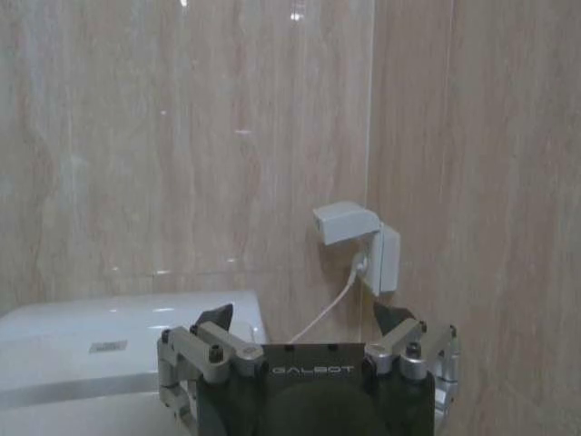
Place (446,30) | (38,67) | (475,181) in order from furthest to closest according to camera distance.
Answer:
1. (38,67)
2. (446,30)
3. (475,181)

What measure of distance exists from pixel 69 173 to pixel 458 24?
0.71m

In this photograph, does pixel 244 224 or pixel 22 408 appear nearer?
pixel 22 408

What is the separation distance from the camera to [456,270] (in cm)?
43.2

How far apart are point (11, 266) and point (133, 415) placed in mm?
460

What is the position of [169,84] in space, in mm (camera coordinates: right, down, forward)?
(-248, -206, 588)

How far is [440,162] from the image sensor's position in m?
0.47

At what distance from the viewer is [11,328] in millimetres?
415

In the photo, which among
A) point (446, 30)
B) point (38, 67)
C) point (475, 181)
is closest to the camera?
point (475, 181)

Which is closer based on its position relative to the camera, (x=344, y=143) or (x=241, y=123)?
(x=241, y=123)

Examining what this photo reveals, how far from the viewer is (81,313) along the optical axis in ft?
1.50

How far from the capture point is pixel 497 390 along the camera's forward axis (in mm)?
366

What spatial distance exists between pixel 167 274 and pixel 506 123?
61.4cm

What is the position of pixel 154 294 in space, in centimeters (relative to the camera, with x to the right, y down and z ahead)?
(-27.4, 11.0, 58.2)

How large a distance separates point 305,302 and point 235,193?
247 millimetres

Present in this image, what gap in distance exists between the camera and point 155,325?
42.1 cm

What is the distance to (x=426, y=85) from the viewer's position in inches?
19.68

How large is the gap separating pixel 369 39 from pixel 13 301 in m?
0.86

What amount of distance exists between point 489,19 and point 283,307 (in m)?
0.53

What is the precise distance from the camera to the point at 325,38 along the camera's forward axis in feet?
2.18

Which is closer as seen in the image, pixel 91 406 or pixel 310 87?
pixel 91 406

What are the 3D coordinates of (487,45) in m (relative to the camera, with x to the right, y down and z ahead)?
(0.259, -0.173, 0.380)

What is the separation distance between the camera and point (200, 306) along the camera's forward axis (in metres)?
0.48
